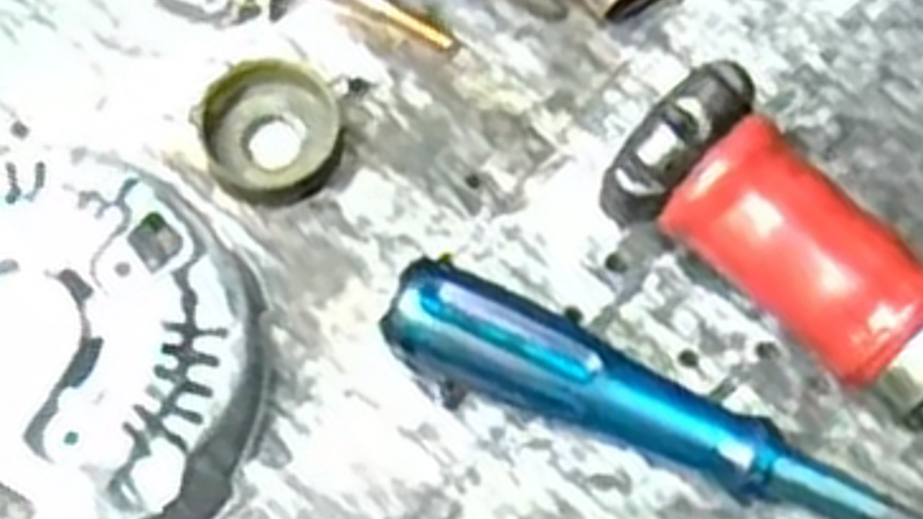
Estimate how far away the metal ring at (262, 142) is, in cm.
52.9
